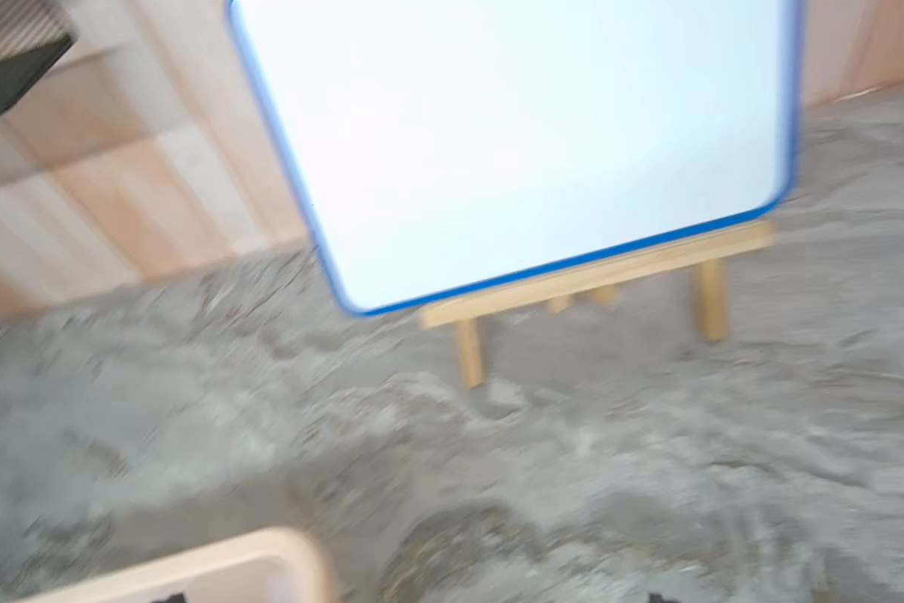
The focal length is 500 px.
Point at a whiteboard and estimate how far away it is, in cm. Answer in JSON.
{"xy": [522, 109], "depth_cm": 30.1}
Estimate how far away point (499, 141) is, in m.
0.312
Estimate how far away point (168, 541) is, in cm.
43.3
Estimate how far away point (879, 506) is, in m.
0.291
